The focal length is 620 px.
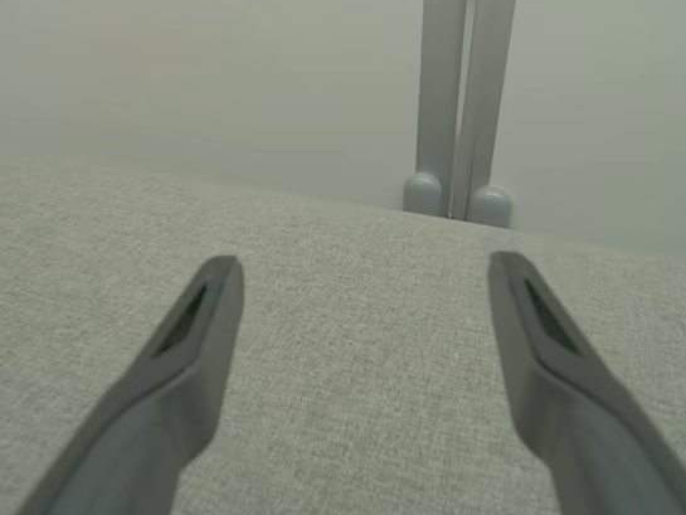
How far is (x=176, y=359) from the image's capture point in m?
0.086

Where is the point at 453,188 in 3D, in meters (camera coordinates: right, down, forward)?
(0.111, -0.070, 0.622)

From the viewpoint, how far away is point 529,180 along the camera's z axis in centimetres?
58.5

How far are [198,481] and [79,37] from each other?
2.069 ft

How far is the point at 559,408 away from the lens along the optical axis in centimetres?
8.1

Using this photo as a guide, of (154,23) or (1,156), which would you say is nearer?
(1,156)

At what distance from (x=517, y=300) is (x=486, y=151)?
51.3cm

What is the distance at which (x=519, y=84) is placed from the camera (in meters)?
0.539

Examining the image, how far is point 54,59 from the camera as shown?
69.9 cm

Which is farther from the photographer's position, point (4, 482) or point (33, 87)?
point (33, 87)

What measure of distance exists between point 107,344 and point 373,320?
99 mm

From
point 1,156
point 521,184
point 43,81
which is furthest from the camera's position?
point 43,81

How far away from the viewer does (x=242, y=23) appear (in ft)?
1.968

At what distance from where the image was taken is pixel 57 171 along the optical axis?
368 mm

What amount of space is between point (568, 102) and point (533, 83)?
34mm

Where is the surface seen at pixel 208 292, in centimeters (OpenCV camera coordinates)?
(-2.1, 0.5, 9.9)

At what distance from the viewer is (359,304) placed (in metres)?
0.250

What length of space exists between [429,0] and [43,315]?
425mm

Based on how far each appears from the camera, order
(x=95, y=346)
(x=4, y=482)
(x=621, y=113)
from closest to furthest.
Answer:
1. (x=4, y=482)
2. (x=95, y=346)
3. (x=621, y=113)

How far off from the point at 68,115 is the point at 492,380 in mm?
681

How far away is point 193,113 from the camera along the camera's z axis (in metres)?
0.678

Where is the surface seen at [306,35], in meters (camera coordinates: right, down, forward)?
(-0.035, -0.213, 0.586)

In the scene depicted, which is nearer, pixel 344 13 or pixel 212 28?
pixel 344 13
